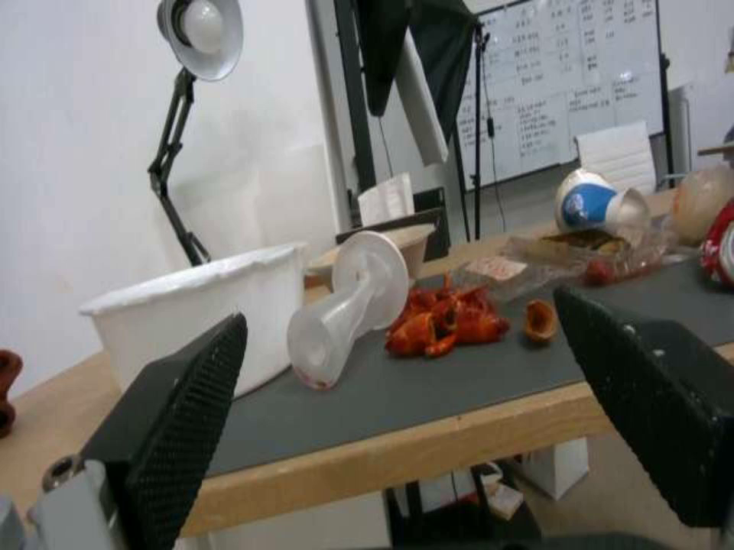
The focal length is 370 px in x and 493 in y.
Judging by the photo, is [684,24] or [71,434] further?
[684,24]

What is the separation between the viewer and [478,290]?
40.3cm

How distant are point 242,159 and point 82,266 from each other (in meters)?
0.43

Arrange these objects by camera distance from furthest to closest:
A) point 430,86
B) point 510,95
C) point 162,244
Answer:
1. point 510,95
2. point 430,86
3. point 162,244

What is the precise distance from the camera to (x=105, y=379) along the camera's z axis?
1.746ft

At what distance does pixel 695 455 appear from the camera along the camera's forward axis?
0.07 m

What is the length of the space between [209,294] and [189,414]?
238mm

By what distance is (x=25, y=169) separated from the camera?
83.7 centimetres

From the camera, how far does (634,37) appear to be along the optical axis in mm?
2598

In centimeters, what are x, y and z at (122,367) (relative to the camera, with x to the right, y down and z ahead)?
(-21.3, 5.8, 32.4)

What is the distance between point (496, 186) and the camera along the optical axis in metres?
2.69

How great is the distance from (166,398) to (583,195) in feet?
1.90

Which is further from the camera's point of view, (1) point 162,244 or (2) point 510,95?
(2) point 510,95

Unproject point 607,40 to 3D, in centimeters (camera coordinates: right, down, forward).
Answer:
(169.4, -126.2, 258.7)

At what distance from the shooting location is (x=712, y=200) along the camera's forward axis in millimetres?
389

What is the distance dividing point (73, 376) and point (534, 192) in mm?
3036

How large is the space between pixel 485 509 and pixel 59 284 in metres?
1.22

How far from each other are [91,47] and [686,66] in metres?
3.58

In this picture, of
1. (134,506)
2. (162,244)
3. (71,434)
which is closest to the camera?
(134,506)

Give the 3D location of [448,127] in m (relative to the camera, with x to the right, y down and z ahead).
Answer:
(0.304, -0.422, 1.376)

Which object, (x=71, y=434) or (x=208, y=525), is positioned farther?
(x=71, y=434)

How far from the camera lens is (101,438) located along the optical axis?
0.07 m

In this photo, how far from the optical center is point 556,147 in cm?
265.7
